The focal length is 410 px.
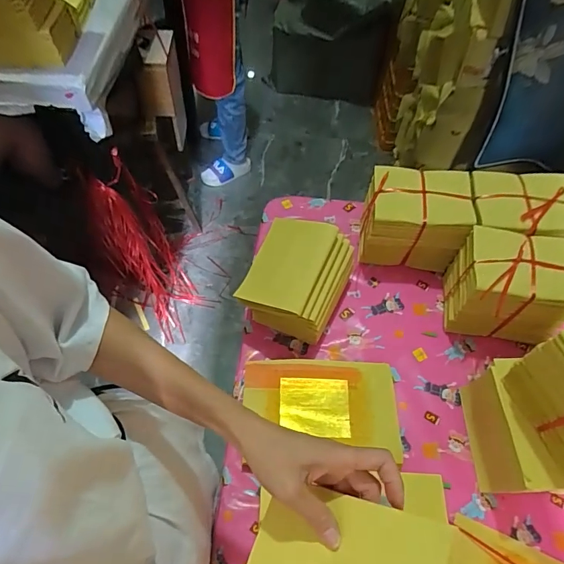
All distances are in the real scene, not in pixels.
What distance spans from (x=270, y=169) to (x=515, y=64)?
3.368 feet

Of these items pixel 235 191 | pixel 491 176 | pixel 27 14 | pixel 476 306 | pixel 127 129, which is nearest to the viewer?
pixel 476 306

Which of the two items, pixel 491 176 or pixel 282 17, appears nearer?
pixel 491 176

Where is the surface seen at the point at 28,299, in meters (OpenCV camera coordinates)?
(-0.191, 0.015, 0.302)

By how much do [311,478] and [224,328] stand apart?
4.251 ft

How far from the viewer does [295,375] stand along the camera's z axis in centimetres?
61.0

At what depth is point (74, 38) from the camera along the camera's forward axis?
101.5cm

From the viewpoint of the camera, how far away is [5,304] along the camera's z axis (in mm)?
287

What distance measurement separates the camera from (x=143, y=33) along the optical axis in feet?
4.551

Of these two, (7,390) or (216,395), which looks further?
(216,395)

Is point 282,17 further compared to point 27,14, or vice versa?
point 282,17

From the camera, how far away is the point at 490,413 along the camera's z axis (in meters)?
0.588

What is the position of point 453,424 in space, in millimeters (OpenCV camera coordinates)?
(264, 223, 606)

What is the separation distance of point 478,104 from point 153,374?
1.300 metres

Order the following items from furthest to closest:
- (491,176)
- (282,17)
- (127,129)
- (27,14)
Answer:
(282,17), (127,129), (27,14), (491,176)

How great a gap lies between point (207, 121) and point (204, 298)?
2.857 ft

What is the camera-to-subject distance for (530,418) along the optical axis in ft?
1.614

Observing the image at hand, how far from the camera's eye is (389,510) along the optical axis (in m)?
0.302

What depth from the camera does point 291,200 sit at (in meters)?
0.835

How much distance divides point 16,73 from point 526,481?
3.936ft

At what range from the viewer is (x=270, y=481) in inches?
12.18

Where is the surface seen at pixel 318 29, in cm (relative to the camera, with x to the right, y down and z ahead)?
(14.9, -104.1, 192.7)

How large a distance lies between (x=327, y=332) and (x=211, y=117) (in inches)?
60.01
